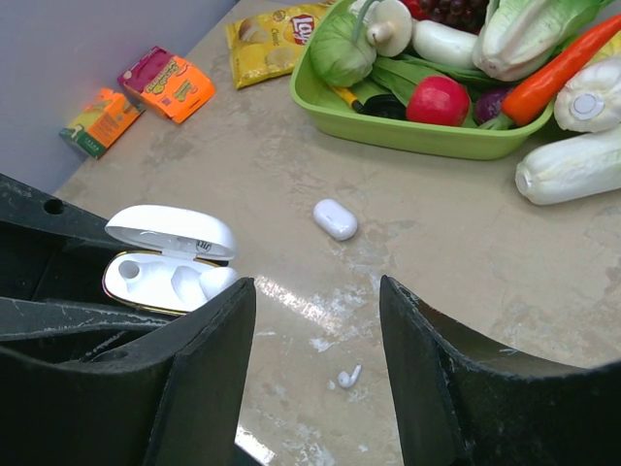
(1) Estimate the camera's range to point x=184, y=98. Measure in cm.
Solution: 66.5 cm
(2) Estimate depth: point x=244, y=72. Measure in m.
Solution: 0.674 m
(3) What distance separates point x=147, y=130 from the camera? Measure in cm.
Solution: 68.6 cm
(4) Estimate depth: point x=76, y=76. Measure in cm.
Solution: 65.5 cm
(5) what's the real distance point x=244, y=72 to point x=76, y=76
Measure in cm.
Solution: 29.0 cm
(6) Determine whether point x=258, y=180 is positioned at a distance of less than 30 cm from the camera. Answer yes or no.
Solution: No
